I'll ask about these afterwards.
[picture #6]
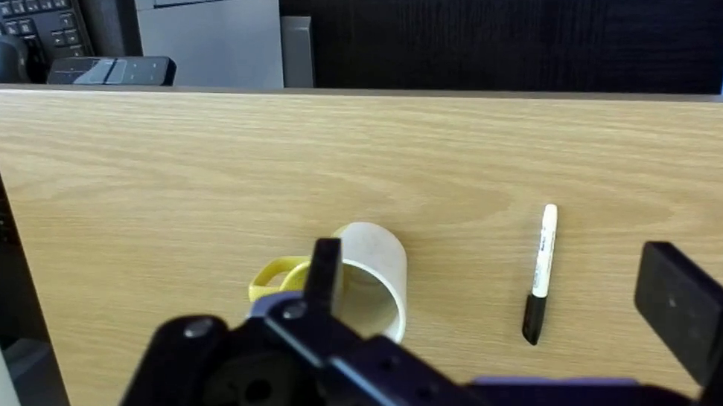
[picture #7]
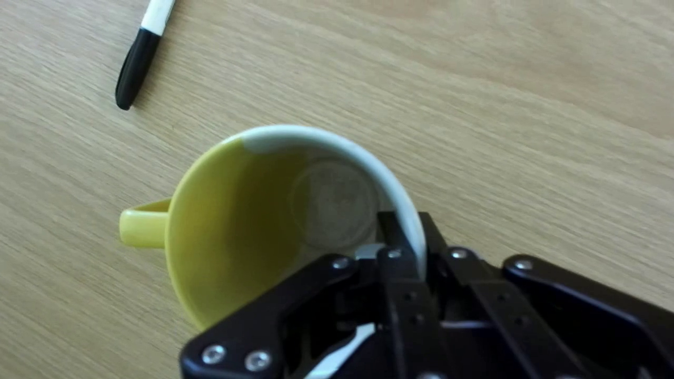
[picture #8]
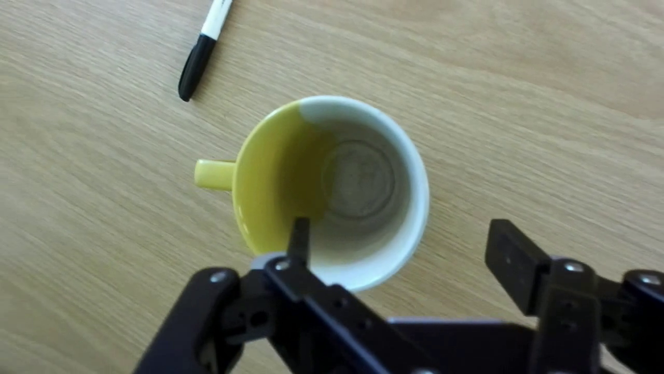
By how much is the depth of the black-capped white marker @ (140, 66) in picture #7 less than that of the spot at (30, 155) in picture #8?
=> 0.11 m
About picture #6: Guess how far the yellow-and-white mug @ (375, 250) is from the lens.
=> 0.44 m
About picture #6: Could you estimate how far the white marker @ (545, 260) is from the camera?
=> 0.46 m
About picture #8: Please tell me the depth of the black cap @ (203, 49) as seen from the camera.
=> 0.29 m
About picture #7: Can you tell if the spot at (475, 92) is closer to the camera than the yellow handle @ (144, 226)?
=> no
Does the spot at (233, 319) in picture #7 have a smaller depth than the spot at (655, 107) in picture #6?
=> yes
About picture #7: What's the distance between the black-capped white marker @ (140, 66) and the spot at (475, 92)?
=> 0.21 m
